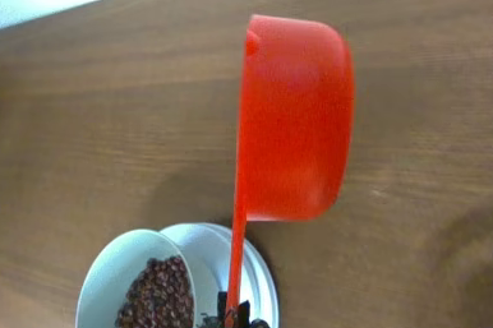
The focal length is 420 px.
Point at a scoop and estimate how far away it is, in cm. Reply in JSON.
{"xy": [299, 79], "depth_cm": 10.4}
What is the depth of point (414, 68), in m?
0.31
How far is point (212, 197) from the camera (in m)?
0.39
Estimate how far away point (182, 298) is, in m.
0.31
